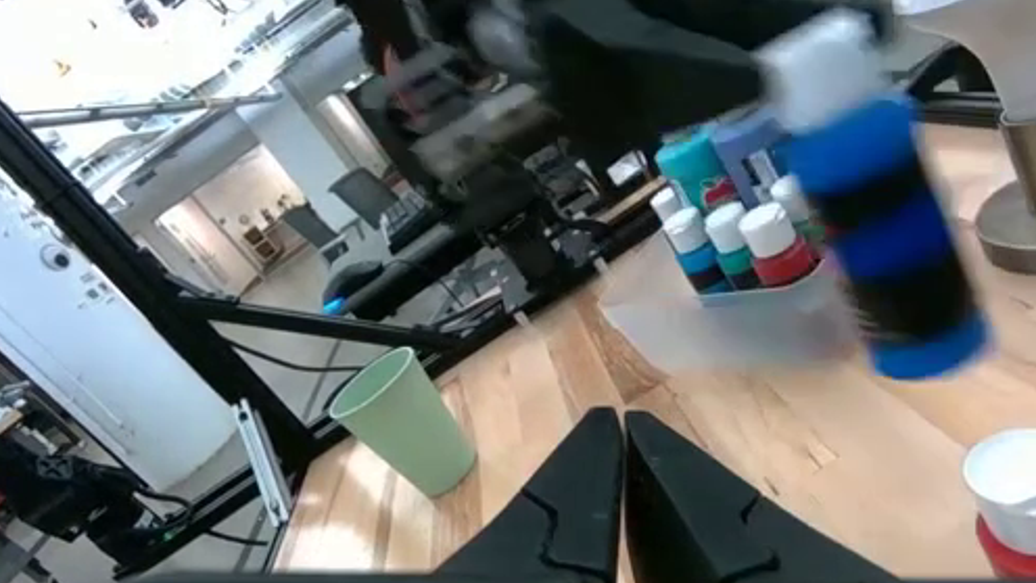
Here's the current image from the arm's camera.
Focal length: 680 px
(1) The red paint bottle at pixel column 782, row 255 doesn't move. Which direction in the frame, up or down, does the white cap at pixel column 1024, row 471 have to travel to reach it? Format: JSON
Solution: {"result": "up"}
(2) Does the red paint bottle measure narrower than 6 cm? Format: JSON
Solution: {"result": true}
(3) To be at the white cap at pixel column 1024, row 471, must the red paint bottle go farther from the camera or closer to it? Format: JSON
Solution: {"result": "closer"}
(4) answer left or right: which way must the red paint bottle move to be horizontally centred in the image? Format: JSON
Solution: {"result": "left"}
